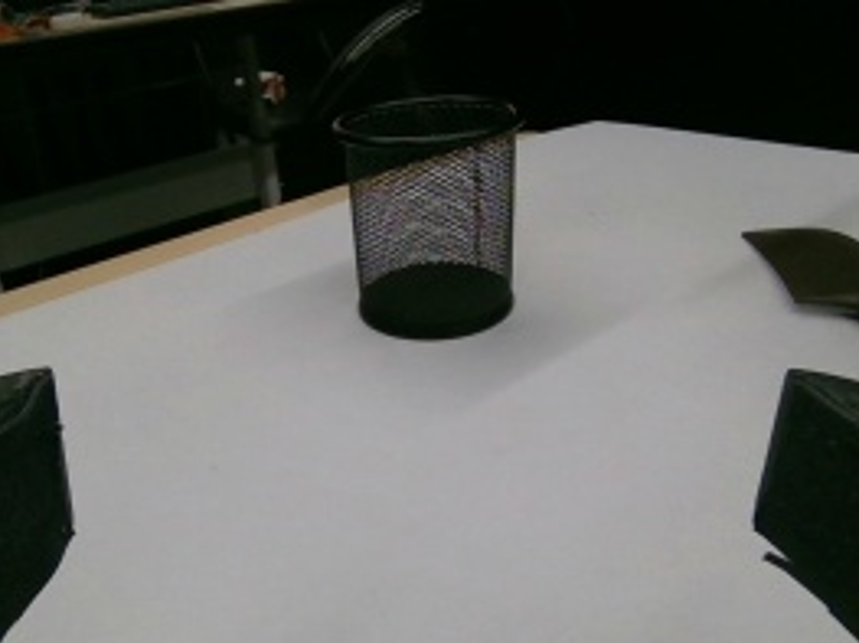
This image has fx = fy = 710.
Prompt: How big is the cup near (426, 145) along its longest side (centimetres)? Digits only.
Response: 12.5

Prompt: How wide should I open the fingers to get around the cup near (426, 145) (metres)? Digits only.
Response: 0.075

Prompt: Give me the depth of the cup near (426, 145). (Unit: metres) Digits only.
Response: 0.301

